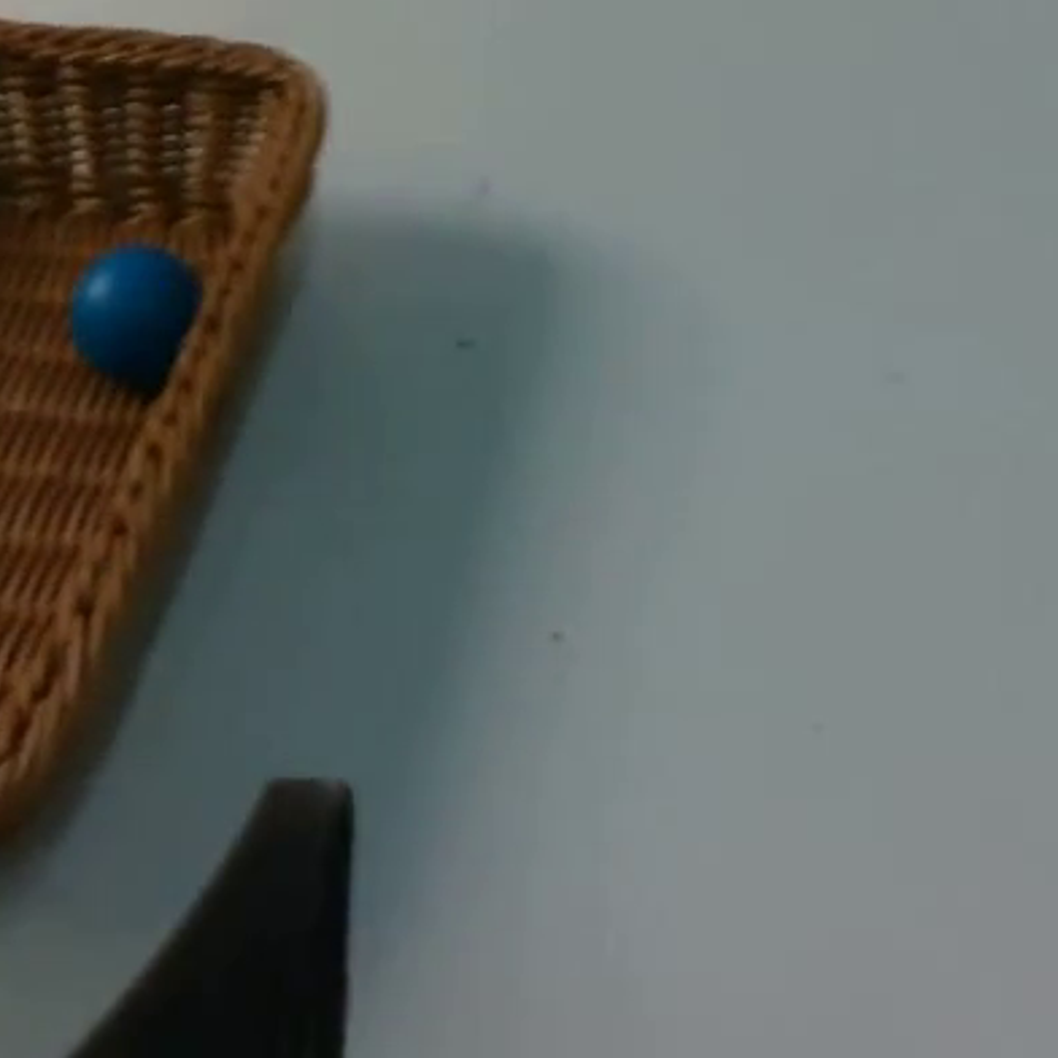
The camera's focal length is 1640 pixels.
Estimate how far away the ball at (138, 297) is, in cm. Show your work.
Physical size ≈ 4.5 cm
Edge pixels: (100, 374), (163, 248)
Size in pixels = sqrt((163 - 100)^2 + (374 - 248)^2) = 141 px
Depth = focal length * physical size / size in pixels = 1640 * 4.5 / 141 = 52.3 cm
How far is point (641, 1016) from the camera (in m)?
0.398
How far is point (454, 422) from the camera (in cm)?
52.9
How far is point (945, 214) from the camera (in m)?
0.573
